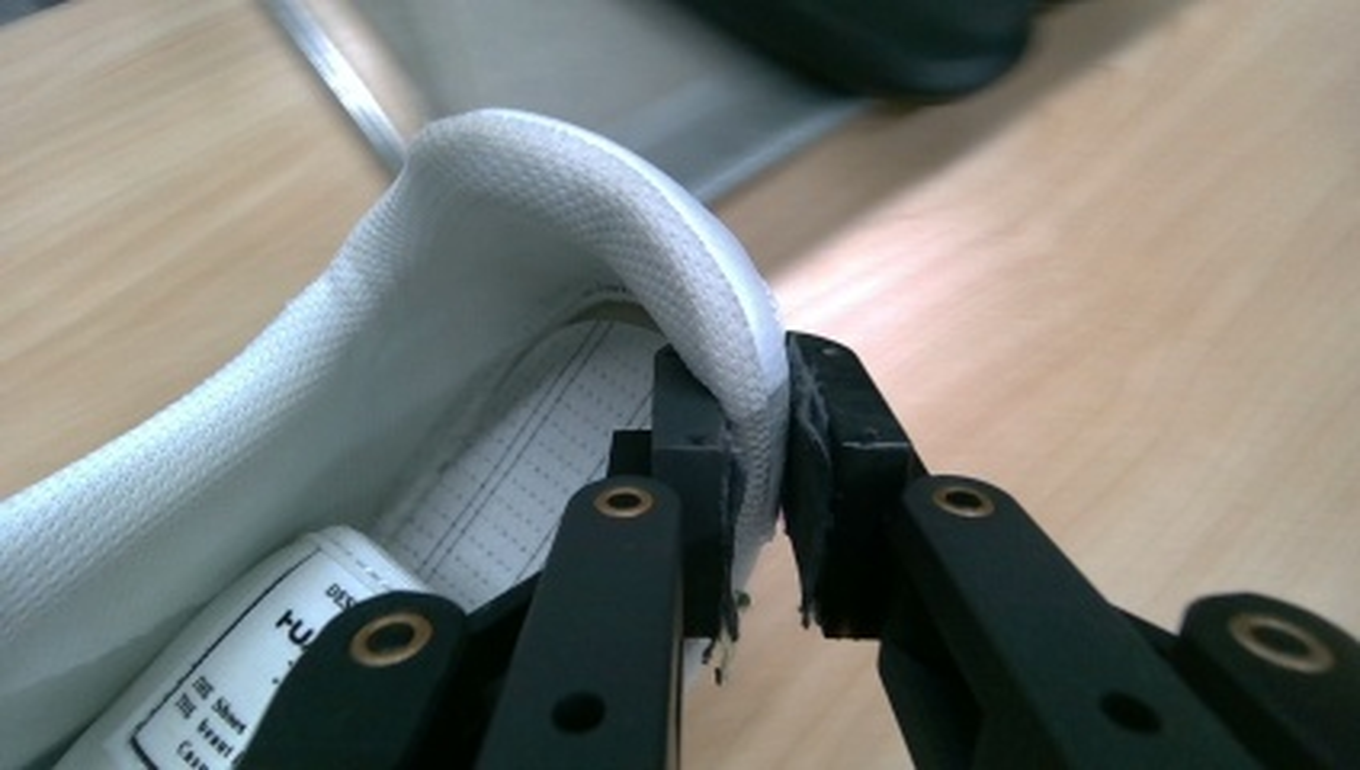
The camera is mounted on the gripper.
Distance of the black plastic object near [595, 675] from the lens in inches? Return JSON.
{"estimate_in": 2.4}
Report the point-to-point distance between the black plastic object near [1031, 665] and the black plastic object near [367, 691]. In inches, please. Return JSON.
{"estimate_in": 2.3}
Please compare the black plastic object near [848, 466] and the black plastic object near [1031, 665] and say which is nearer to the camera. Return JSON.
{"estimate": "black plastic object near [1031, 665]"}
